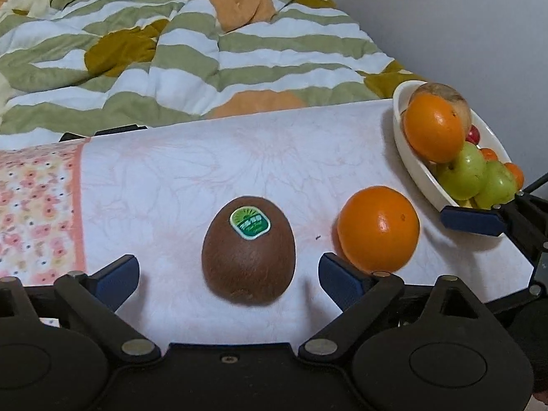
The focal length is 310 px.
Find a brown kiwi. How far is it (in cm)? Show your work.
Location: (247, 250)
Endpoints: (202, 251), (295, 251)
Apparent size = 295 - 202 = 93 px
Real size ~ 5.1 cm
Distance from the camera = focal length * real size / apparent size = 310 * 5.1 / 93 = 17.0 cm
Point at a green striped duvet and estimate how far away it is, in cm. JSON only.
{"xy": [148, 35], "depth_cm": 58.3}
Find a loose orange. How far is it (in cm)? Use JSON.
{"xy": [378, 229], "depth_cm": 17.0}
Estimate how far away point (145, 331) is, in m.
0.16
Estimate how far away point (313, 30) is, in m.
0.73
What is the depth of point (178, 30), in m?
0.56
